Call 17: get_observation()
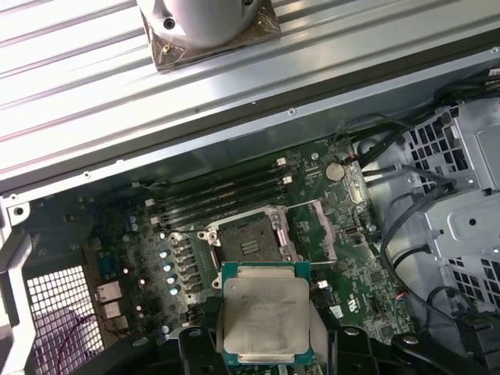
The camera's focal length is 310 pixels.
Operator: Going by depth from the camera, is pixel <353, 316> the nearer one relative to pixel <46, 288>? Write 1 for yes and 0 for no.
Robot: 0
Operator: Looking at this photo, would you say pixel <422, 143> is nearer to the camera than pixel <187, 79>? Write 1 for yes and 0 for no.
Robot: 1
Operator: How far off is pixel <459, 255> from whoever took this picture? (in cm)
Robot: 25.5
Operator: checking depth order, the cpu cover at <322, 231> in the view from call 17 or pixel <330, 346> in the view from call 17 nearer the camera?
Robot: pixel <330, 346> in the view from call 17
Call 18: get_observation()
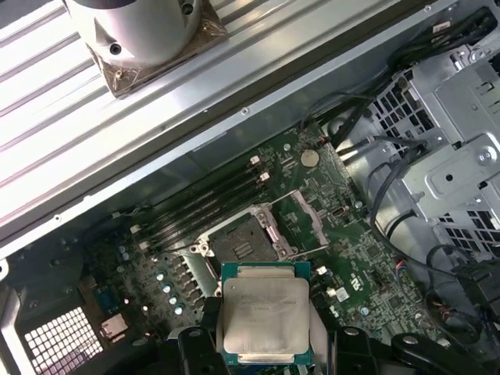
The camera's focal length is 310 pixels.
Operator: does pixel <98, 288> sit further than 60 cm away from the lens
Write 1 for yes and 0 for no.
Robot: 0
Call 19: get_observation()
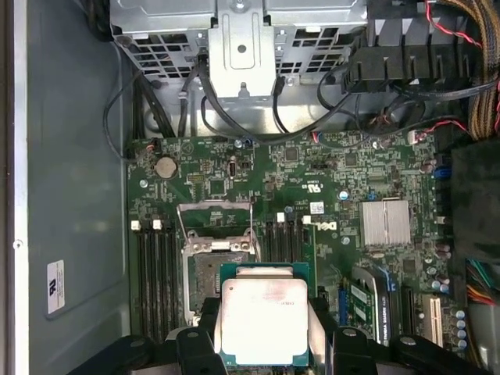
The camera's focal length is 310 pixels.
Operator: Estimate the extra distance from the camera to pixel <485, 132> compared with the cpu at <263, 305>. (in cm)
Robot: 9.7
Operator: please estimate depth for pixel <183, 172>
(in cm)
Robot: 30.4
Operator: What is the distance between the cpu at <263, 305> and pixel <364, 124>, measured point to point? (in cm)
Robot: 22.4
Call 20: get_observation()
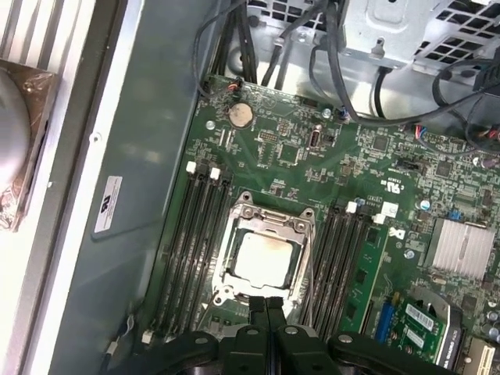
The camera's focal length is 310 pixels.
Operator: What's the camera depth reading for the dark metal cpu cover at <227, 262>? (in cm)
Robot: 26.4
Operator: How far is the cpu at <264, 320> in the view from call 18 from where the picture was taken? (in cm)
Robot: 15.3
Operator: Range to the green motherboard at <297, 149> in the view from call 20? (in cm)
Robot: 26.8
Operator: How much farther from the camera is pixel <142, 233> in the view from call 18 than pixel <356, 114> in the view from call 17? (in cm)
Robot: 4.6
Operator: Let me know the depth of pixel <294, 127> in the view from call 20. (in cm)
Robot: 26.8
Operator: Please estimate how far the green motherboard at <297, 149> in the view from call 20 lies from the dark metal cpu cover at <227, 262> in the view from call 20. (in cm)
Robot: 11.3
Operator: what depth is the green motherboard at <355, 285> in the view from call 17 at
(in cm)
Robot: 33.4
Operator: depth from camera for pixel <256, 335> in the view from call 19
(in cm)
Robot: 14.7
